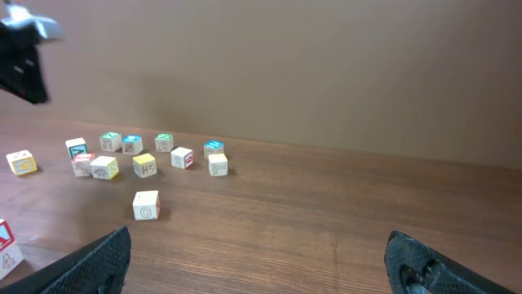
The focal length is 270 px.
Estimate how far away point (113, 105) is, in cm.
66.6
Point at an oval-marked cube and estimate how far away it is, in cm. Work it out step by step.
Pixel: (22, 164)
Edge pixels: (18, 152), (25, 173)
Apparent size = √((25 − 18)² + (173 − 152)²) = 22 px
True size ≈ 4.0 cm
Depth = focal length × true size / apparent size = 270 × 4.0 / 22 = 49.1 cm
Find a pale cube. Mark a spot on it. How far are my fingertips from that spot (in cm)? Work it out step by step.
Where the fingertips would meet: at (257, 243), depth ≈ 9.5 cm
Pale cube: at (145, 203), depth ≈ 35.9 cm
Forward = object depth − fingertip depth = 35.9 − 9.5 = 26.4 cm
Right of the fingertips ≈ -15.3 cm
Down from the fingertips ≈ 4.3 cm
Distance = √(forward² + right² + down²) = √(26.4² + (-15.3)² + 4.3²) = 30.8 cm
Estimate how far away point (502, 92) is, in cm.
52.4
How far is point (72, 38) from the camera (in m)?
0.61
